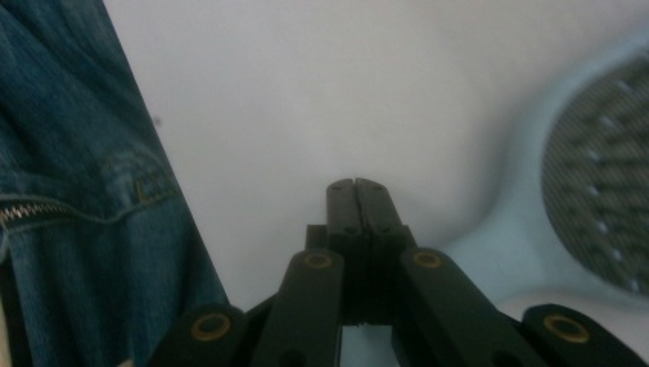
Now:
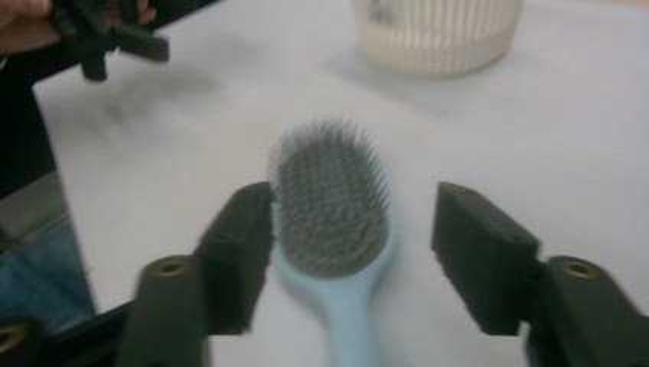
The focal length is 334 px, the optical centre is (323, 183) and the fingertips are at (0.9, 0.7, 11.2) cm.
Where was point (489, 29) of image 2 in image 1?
out of view
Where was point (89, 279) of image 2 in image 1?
[162, 143]
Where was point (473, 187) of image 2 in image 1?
out of view
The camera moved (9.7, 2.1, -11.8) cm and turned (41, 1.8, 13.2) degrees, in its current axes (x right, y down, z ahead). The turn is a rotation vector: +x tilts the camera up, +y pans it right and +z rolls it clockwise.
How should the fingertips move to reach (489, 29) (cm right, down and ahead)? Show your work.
Same point in image 1: out of view, so can't triangulate
Depth ≈ 26.1 cm
Right of the camera = (x − centre x) × depth ÷ focal length = (489 − 323) × 26.1 ÷ 334 = 13.0 cm
Down from the camera = (y − centre y) × depth ÷ focal length = (29 − 183) × 26.1 ÷ 334 = -12.0 cm
From the fingertips = (right, down, depth) − fingertips = (13.0, -12.0, 26.1) − (0.9, 0.7, 11.2) = (12.1, -12.7, 14.9) cm
Would closing now pinch that exact spot? no
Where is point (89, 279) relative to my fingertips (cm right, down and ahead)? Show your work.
Same point in image 1: (162, 143)
Lens distortion: small
Without the rotation = (162, 143) rotated by (-41, -1.8, -13.2) degrees = (132, 466)
Parallax in y = 466 − 279 = 187 px
Pixels from centre = 466 − 183 = 283 px
Depth = (focal length × move down − pixels from centre × move ahead) ÷ parallax = (334 × 2.1 − 283 × (-11.8)) ÷ 187 = (701.4 − (-3339.4)) ÷ 187 = 4040.8 ÷ 187 = 21.6 cm
Right of the camera ≈ -15.3 cm
Down from the camera ≈ 6.3 cm
From the fingertips = (right, down, depth) − fingertips = (-15.3, 6.3, 21.6) − (0.9, 0.7, 11.2) = (-16.2, 5.6, 10.4) cm
Would closing now pinch that exact spot? no
